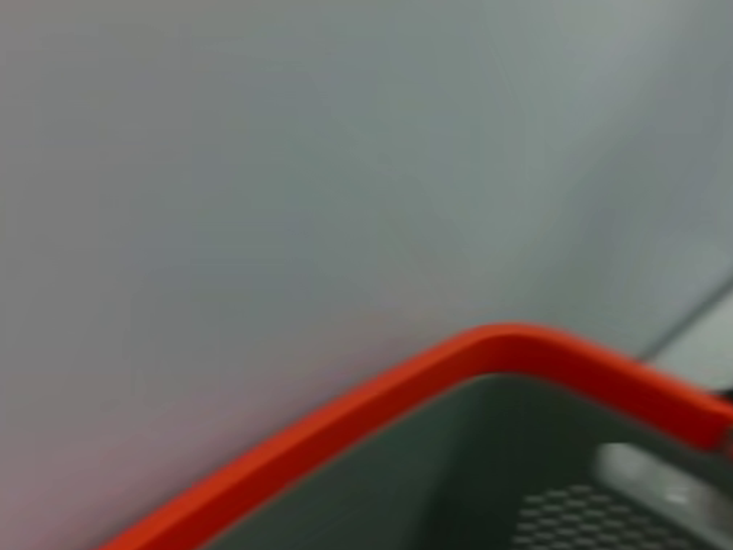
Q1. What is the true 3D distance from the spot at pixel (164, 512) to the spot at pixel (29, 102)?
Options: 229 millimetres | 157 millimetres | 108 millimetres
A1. 157 millimetres

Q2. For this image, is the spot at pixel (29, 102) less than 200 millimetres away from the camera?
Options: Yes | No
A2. No

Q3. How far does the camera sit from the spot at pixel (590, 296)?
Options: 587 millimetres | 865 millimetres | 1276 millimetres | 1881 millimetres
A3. 587 millimetres

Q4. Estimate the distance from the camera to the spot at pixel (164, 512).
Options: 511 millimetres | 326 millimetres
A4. 326 millimetres

